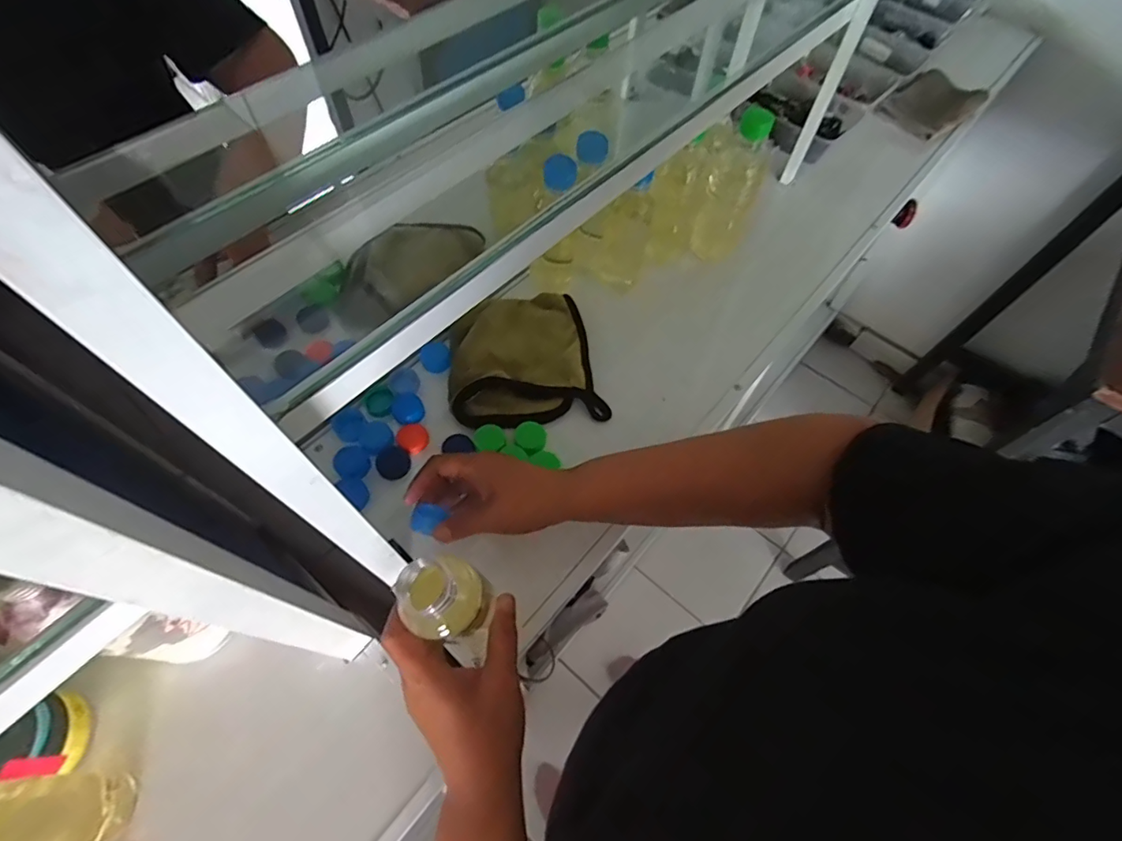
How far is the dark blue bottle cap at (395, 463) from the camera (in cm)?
50.5
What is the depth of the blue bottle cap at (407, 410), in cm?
53.0
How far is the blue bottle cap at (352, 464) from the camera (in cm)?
49.7
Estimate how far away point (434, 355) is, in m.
0.551
